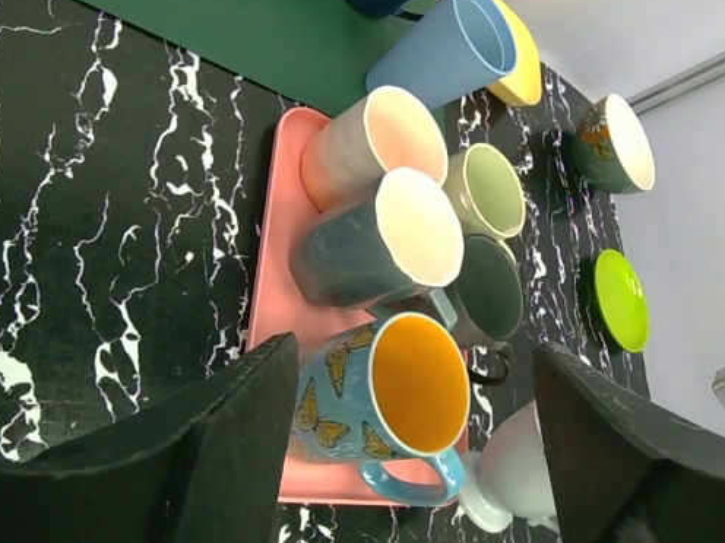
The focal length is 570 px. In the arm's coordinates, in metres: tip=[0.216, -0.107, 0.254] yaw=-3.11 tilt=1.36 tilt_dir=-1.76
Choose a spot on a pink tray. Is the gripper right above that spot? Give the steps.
Pink tray: pixel (279, 307)
Going straight down, the gripper lands at: (101, 434)
Gap right in the image: about 0.098 m
Gap up in the image: about 0.099 m
Image right, in the arm's axes = (cos(yaw), sin(yaw)) = (cos(-3.11), sin(-3.11)) = (-1.000, -0.032)
Image up, in the arm's axes = (-sin(yaw), cos(yaw)) = (0.032, -1.000)
Move = gap right * image right + gap up * image up = 0.098 * (-1.000, -0.032) + 0.099 * (0.032, -1.000) = (-0.095, -0.102) m
Goal = tip + move = (0.216, -0.107) + (-0.095, -0.102) = (0.121, -0.209) m
Length of the move = sqrt((-0.095)^2 + (-0.102)^2) = 0.139 m
Lined up (within 0.02 m)? 0.139 >= 0.02, so no
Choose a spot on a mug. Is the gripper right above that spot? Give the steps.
Mug: pixel (389, 359)
Going straight down, the gripper lands at: (101, 434)
Gap right in the image: about 0.140 m
Gap up in the image: about 0.056 m
Image right, in the arm's axes = (cos(yaw), sin(yaw)) = (cos(-3.11), sin(-3.11)) = (-1.000, -0.032)
Image up, in the arm's axes = (-sin(yaw), cos(yaw)) = (0.032, -1.000)
Move = gap right * image right + gap up * image up = 0.140 * (-1.000, -0.032) + 0.056 * (0.032, -1.000) = (-0.138, -0.060) m
Goal = tip + move = (0.216, -0.107) + (-0.138, -0.060) = (0.078, -0.167) m
Length of the move = sqrt((-0.138)^2 + (-0.060)^2) = 0.150 m
Lined up (within 0.02 m)? 0.150 >= 0.02, so no
